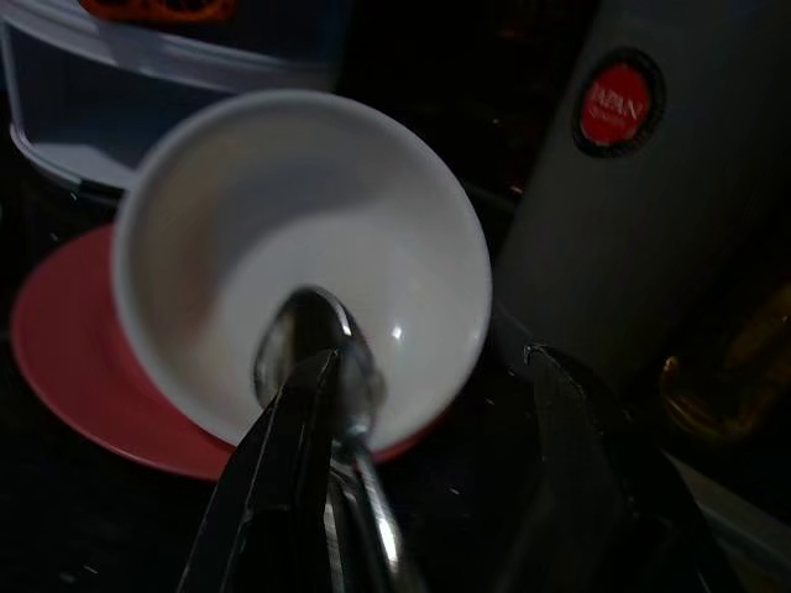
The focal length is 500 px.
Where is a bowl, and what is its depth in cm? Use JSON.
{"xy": [309, 235], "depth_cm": 23.2}
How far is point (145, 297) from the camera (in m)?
0.184
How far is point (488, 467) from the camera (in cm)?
25.4
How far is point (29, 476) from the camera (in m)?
0.184
